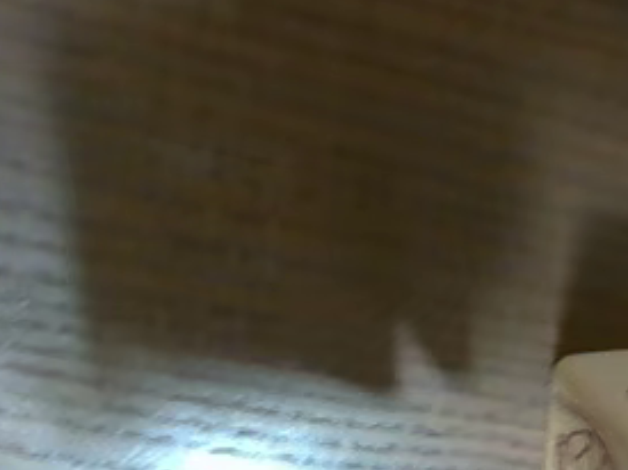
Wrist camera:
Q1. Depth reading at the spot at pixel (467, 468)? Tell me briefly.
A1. Roughly 114 mm from the viewpoint.

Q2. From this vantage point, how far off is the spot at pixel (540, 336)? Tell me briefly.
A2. Around 109 mm.

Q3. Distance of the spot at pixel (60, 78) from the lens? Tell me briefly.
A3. Close to 95 mm.

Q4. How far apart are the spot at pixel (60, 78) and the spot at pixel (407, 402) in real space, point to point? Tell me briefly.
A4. They're about 64 mm apart.

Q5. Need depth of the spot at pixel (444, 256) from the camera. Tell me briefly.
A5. Around 105 mm.

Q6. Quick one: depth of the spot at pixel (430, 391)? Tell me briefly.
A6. Looks like 110 mm.

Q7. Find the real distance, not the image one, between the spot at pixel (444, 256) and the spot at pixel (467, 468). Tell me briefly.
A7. roughly 35 mm

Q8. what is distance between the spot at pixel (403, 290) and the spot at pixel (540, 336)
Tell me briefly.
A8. 23 mm or so.

